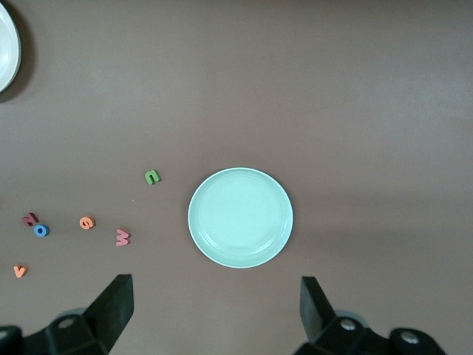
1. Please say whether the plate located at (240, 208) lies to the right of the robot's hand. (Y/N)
Y
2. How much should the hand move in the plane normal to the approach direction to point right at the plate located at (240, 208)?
Right by 0.019 m, then down by 0.045 m.
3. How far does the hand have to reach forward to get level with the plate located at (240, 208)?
0.391 m.
